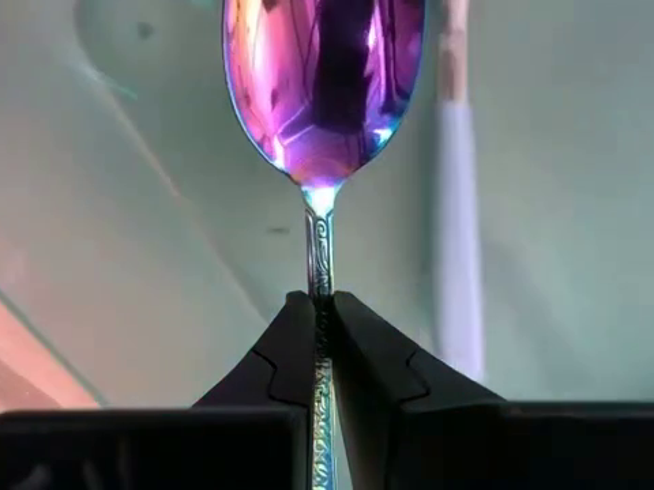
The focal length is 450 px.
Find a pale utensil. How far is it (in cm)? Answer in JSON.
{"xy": [451, 204], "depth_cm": 13.4}
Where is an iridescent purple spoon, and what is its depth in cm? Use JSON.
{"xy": [322, 82], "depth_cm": 8.8}
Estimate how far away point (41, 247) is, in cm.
14.6
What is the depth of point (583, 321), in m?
0.155
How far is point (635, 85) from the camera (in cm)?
11.9
